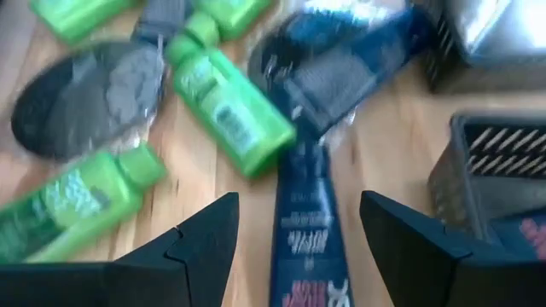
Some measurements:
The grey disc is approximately 100 millimetres in width.
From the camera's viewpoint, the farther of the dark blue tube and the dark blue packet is the dark blue packet.
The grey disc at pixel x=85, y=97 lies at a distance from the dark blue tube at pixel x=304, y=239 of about 161 millimetres.
